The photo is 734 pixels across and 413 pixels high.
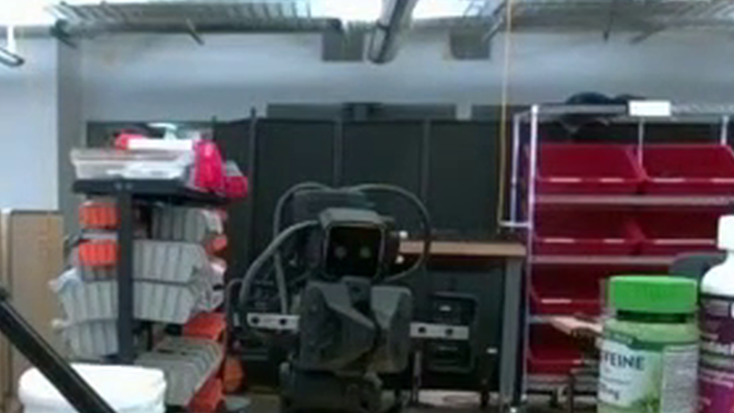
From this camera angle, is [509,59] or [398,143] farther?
[509,59]

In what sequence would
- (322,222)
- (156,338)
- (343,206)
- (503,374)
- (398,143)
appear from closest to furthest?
(322,222) → (343,206) → (156,338) → (503,374) → (398,143)

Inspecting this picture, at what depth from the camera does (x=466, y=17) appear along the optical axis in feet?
17.093

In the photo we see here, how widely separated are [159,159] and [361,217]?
6.990ft

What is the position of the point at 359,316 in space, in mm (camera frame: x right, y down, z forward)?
(-7, 73, 563)

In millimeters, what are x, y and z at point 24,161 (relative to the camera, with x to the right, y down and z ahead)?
(-2081, -283, 5006)

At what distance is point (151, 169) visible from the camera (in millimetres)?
2642

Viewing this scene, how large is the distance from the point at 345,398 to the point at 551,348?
359.1 centimetres

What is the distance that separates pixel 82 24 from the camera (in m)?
5.039

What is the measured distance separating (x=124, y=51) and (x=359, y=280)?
4.863 m

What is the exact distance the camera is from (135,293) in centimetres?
266.3

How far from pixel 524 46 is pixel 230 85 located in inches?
67.02

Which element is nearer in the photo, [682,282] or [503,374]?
[682,282]

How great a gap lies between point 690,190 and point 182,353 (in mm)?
2508

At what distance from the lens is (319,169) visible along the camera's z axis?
14.806 feet

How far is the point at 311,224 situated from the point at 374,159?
153.21 inches

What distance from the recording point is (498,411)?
429.5cm

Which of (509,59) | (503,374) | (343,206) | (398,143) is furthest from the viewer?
(509,59)

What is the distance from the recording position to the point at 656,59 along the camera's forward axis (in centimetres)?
519.1

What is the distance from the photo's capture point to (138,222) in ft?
9.160

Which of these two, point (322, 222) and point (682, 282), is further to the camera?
point (322, 222)

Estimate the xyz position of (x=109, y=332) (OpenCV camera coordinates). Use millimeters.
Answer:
(-820, 397, 2604)

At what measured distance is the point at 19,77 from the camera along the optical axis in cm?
504.0
